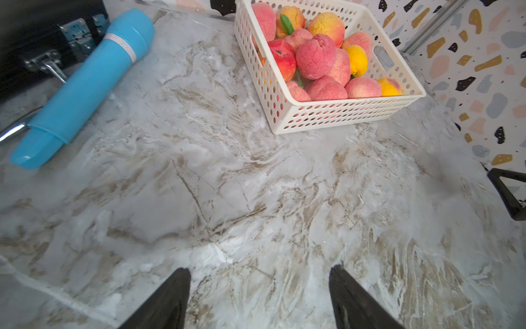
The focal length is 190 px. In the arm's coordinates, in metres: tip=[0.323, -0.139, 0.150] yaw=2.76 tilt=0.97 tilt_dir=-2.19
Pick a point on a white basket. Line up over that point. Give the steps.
White basket: at (291, 115)
Spot straight below the gripper: (220, 272)
Offset right in the image: about 0.074 m
Offset up in the image: about 0.186 m
Image right, in the arm's axes = (cos(yaw), sin(yaw)) = (cos(2.76), sin(2.76)) = (-0.928, 0.372)
Image up, in the arm's axes = (-sin(yaw), cos(yaw)) = (-0.372, -0.928)
Move = offset right * image right + offset up * image up = 0.074 * (-0.928, 0.372) + 0.186 * (-0.372, -0.928) = (-0.138, -0.145) m
Target = tip + move = (0.323, -0.139) + (-0.138, -0.145) = (0.185, -0.284) m
Distance to move = sqrt((-0.138)^2 + (-0.145)^2) = 0.200 m
Lined up to begin with (within 0.02 m)? 0.200 >= 0.02, so no
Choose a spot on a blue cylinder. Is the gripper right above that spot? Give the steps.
Blue cylinder: at (70, 107)
Spot straight below the gripper: (220, 272)
Offset right in the image: about -0.178 m
Offset up in the image: about 0.147 m
Image right, in the arm's axes = (cos(yaw), sin(yaw)) = (cos(2.76), sin(2.76)) = (-0.928, 0.372)
Image up, in the arm's axes = (-sin(yaw), cos(yaw)) = (-0.372, -0.928)
Move = offset right * image right + offset up * image up = -0.178 * (-0.928, 0.372) + 0.147 * (-0.372, -0.928) = (0.111, -0.203) m
Target = tip + move = (0.323, -0.139) + (0.111, -0.203) = (0.434, -0.342) m
Distance to move = sqrt(0.111^2 + (-0.203)^2) = 0.231 m
Lined up (within 0.02 m)? 0.231 >= 0.02, so no
